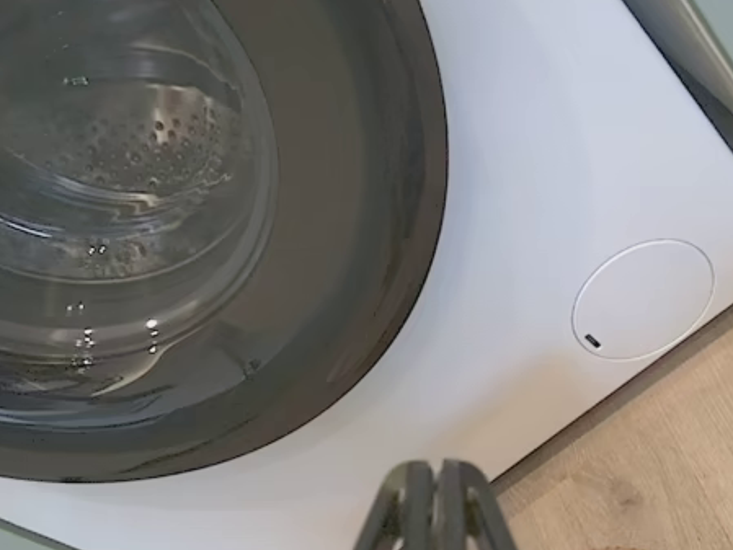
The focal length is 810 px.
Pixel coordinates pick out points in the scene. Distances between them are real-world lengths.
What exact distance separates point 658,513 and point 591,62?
342 millimetres

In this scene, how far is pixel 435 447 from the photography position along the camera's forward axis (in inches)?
26.44

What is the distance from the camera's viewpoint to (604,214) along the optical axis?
560mm

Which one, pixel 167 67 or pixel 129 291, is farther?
pixel 129 291

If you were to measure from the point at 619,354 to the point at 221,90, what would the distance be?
0.37 meters

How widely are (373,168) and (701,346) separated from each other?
1.134ft

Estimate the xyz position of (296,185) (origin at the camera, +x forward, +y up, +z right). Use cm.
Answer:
(50.8, 5.4, -4.3)

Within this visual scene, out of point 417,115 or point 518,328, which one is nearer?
point 417,115

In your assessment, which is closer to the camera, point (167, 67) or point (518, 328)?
point (167, 67)

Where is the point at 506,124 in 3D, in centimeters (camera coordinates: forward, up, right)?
(51.5, 9.4, 8.8)

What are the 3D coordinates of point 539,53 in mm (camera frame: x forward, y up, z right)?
(493, 133, 104)

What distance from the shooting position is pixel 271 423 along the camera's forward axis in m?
0.59

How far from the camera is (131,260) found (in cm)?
56.7

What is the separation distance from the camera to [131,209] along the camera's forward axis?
21.52 inches

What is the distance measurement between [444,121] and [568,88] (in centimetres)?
9.4

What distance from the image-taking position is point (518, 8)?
0.48 m

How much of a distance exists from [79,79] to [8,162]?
7.4cm

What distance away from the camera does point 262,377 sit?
575mm

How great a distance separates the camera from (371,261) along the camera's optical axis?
524mm

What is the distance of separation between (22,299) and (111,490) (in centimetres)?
18.5

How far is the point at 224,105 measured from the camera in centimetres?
50.1
